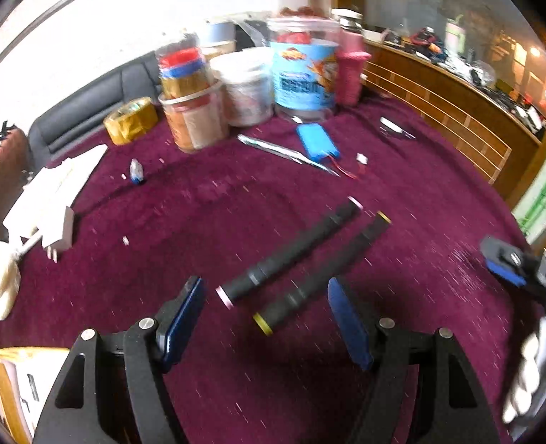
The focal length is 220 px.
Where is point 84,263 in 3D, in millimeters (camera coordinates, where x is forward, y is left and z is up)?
(177, 212, -47)

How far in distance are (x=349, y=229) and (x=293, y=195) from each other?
66mm

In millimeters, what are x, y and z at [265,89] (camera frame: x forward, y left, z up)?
(275, 10, 190)

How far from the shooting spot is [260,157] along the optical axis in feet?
0.855

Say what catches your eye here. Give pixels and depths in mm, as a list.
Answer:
- blue label (306, 80): 253 mm
- blue battery pack (317, 139): 255 mm
- purple tablecloth (205, 215): 211 mm

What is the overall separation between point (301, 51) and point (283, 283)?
274 millimetres

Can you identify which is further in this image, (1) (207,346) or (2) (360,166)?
(2) (360,166)

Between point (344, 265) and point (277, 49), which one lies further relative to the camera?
point (277, 49)

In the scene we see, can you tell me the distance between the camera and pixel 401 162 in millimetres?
254

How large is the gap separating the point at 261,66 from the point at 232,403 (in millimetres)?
368

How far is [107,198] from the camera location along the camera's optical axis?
234mm

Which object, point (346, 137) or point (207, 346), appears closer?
point (207, 346)

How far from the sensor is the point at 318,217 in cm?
20.6

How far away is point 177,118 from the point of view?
237mm

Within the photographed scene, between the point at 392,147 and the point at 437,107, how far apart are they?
67.1 cm

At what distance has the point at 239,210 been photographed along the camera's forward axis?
0.702 ft

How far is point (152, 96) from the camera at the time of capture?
934 millimetres

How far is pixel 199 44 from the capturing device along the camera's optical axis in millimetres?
280
